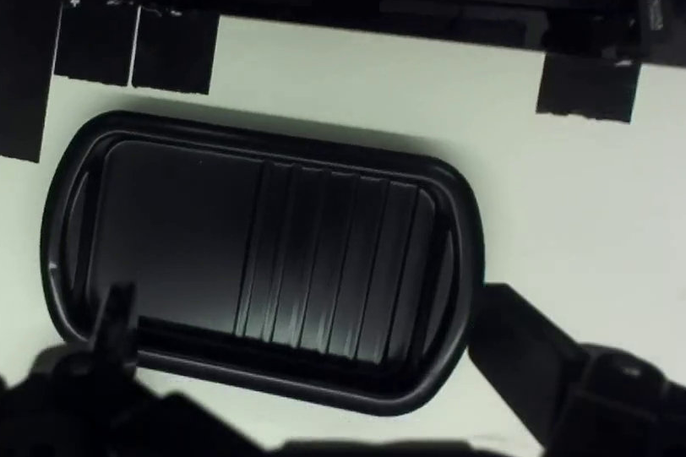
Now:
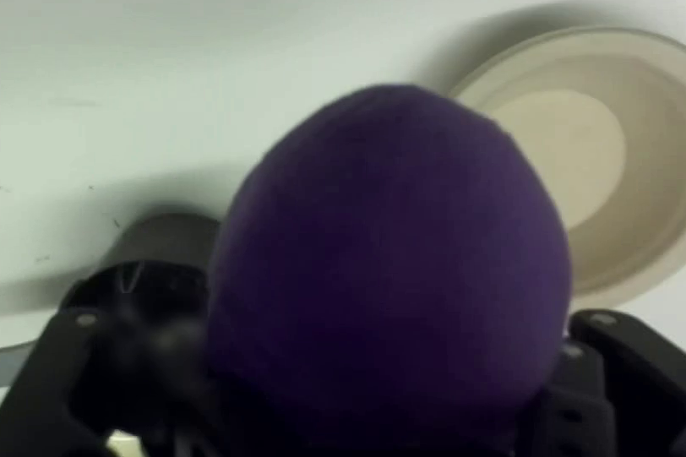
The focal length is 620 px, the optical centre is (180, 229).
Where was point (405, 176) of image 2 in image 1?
moved
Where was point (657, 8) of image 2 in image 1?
out of view
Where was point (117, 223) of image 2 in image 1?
out of view
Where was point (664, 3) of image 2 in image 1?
out of view
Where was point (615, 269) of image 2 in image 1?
out of view
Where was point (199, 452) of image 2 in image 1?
on the gripper
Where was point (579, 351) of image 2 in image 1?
on the gripper
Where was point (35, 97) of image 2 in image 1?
out of view
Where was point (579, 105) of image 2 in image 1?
out of view
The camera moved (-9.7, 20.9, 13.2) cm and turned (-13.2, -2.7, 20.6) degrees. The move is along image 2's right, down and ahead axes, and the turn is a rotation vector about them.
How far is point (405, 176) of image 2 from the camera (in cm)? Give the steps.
Match in image 1: it moved, so can't triangulate
Depth ≈ 9.2 cm
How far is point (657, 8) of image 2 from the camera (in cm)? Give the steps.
Match in image 1: out of view, so can't triangulate
Depth ≈ 31.5 cm
